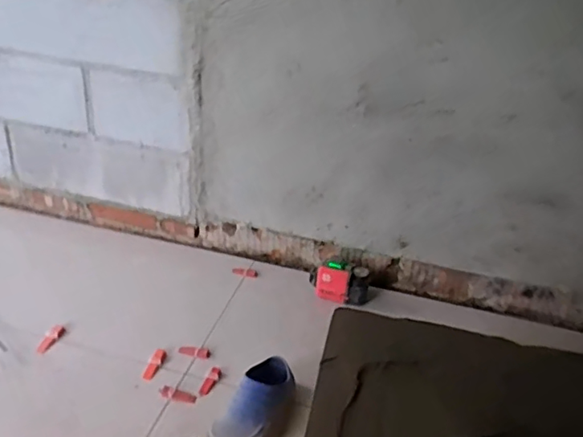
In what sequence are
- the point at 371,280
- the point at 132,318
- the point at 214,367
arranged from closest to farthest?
the point at 214,367 → the point at 132,318 → the point at 371,280

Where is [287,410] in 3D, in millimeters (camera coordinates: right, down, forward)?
(-7, 391, 1150)

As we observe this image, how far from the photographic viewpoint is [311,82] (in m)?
1.380

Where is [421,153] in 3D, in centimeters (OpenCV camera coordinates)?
(32.1, -16.0, 139.7)

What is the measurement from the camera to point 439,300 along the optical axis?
1583 millimetres

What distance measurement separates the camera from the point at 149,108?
1523 millimetres

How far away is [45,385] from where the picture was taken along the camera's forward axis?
3.973 feet

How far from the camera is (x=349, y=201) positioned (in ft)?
4.945

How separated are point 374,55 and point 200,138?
1.710 ft

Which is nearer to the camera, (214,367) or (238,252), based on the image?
(214,367)

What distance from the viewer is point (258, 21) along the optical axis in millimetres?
1340

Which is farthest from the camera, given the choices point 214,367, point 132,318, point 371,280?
point 371,280

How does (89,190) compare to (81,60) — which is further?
(89,190)

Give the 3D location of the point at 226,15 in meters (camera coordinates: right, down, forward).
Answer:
(-0.157, -0.486, 1.352)

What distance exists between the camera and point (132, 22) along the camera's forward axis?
4.596 feet

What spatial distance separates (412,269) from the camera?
61.63 inches

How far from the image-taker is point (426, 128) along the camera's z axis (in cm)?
136.4

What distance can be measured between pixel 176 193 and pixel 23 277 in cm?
46.7

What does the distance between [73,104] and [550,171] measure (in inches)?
50.57

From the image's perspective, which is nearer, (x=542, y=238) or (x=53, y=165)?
(x=542, y=238)

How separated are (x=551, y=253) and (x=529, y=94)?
1.478ft

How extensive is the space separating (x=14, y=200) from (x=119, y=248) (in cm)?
46.0

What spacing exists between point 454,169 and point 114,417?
960 mm
